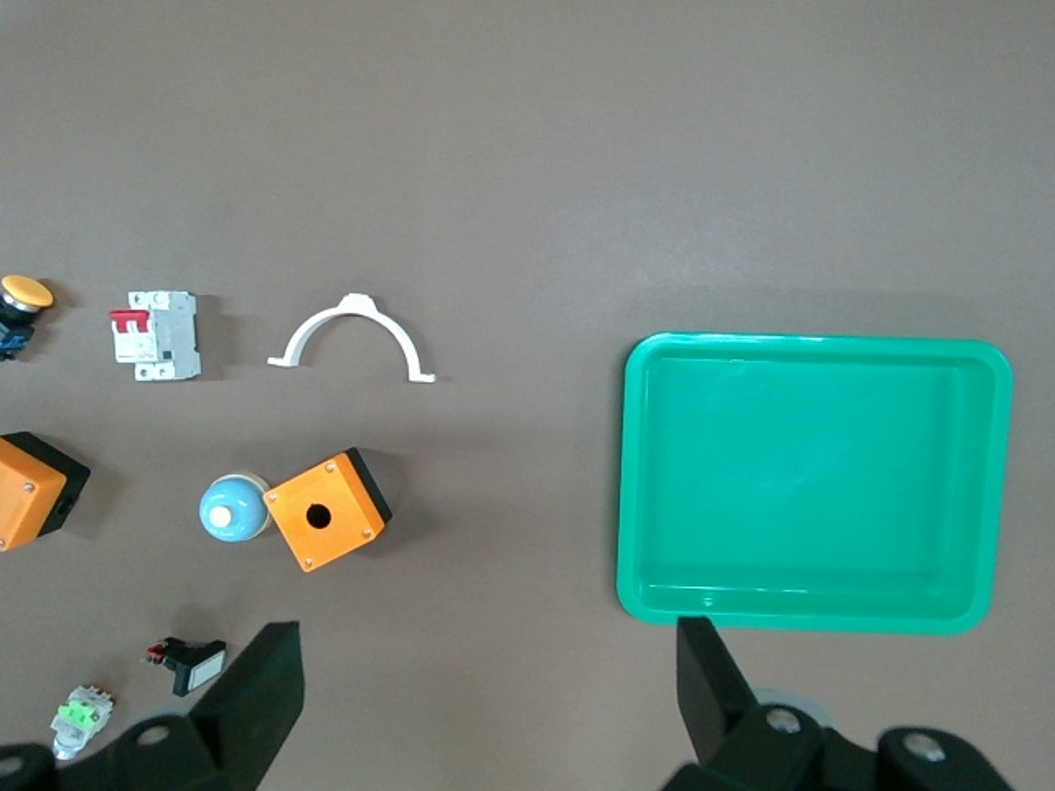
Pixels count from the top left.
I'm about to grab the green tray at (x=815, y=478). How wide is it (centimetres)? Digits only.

32.9

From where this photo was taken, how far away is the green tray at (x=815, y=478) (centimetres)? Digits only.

58.3

